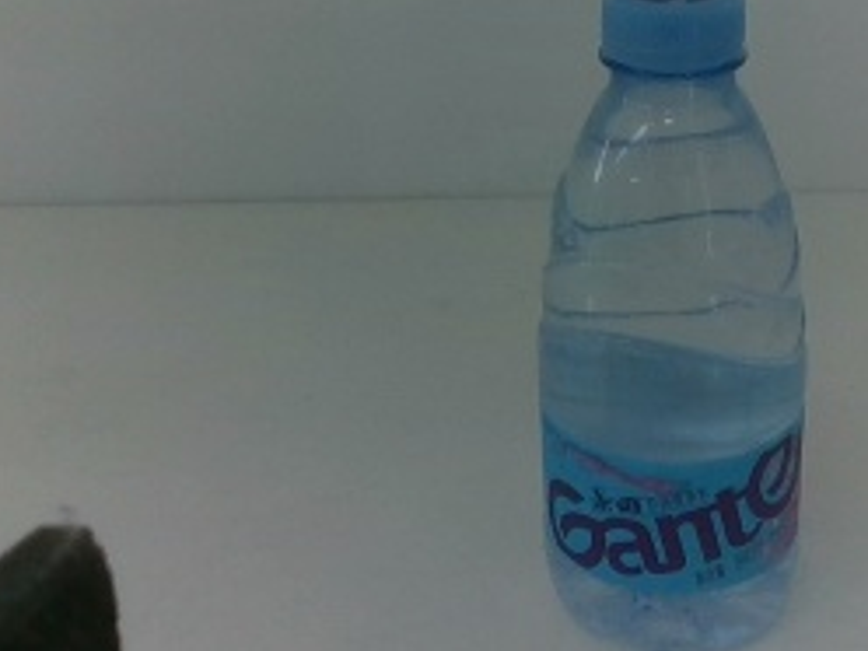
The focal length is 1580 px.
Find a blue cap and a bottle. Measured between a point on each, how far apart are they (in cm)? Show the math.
Blue cap: pixel (670, 12), depth: about 33.7 cm
Bottle: pixel (670, 278), depth: about 35.4 cm
Gap in the image plane: about 5.7 cm
Depth gap = 35.4 - 33.7 = 1.7 cm
Distance = sqrt(gap in the image plane^2 + depth gap^2) = sqrt(5.7^2 + 1.7^2) = 5.9 cm
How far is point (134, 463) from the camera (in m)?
0.48
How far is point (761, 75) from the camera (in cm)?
63.6
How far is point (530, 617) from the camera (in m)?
0.41
